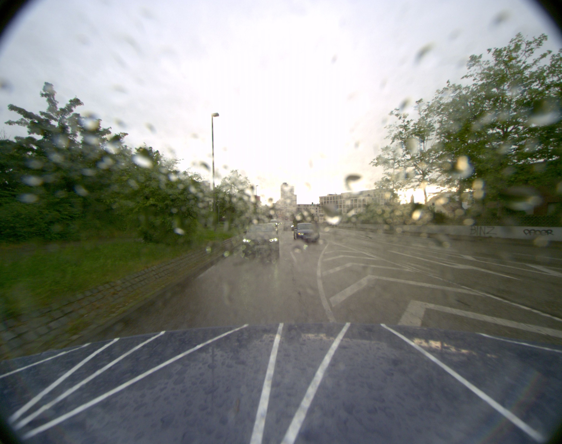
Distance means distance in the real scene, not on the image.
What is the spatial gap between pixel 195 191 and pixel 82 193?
783 cm

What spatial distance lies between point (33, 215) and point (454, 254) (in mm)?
18356

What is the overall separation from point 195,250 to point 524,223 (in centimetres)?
2024

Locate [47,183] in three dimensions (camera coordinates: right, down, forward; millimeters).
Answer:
(-13259, -2300, 11171)

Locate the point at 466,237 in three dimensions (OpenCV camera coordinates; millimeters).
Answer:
(15561, 1113, 16694)

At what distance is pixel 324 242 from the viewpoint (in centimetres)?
1503

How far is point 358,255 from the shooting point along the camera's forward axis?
9.29 m

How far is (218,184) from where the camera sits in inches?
2147

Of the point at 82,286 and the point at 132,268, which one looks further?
the point at 132,268

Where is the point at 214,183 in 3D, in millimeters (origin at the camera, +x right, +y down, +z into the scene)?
(-5475, -3318, 15923)

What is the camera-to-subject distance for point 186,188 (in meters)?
8.27

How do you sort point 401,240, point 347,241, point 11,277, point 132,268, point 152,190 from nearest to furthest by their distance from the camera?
point 11,277
point 132,268
point 152,190
point 347,241
point 401,240

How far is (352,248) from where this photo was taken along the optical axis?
11294 millimetres

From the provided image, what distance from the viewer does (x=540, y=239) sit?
40.1 ft

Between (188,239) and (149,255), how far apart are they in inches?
83.0

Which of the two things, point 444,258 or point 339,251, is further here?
point 339,251

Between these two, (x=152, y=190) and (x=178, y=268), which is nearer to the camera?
(x=178, y=268)

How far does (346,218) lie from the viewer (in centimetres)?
5716

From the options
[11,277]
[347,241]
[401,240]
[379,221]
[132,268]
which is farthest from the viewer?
[379,221]

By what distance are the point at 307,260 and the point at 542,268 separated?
7.77m

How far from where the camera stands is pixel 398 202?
89.8 feet

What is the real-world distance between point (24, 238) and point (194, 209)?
6.82 m

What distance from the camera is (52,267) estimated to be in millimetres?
3738
